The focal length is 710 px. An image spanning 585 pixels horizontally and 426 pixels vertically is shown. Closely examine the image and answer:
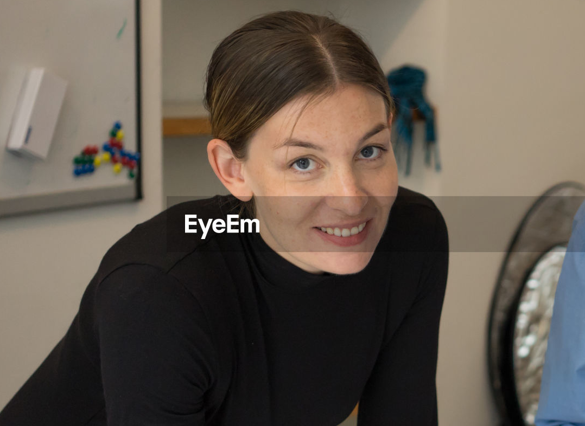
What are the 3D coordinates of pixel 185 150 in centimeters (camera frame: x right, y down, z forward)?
(-28, -16, 184)

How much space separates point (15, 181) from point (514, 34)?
1362mm

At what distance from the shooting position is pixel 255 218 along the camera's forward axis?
3.09 ft

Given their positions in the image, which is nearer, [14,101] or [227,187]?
[227,187]

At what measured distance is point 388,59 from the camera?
195 centimetres

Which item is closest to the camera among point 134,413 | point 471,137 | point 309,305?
point 134,413

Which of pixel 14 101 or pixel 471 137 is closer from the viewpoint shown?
pixel 14 101

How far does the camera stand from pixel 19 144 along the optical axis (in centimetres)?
121

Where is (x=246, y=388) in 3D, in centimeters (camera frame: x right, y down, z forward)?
(-6, 23, 91)

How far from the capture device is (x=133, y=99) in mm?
1384

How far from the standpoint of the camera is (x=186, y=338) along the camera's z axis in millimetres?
815

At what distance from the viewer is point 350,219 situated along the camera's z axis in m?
0.83

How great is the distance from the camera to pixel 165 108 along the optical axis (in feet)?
5.64

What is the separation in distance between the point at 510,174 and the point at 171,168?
3.10ft

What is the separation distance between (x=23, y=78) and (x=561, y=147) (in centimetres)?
156

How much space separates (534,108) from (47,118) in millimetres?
1375

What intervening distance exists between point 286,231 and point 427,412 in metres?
0.40

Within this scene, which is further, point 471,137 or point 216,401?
point 471,137

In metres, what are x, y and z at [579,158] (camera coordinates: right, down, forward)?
(0.88, -0.17, 2.20)

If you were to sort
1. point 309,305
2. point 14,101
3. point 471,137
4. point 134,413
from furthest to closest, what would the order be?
point 471,137 > point 14,101 > point 309,305 > point 134,413

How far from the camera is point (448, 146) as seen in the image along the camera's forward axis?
1.86 meters

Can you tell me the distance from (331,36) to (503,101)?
4.08 ft

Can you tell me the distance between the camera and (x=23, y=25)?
1211mm
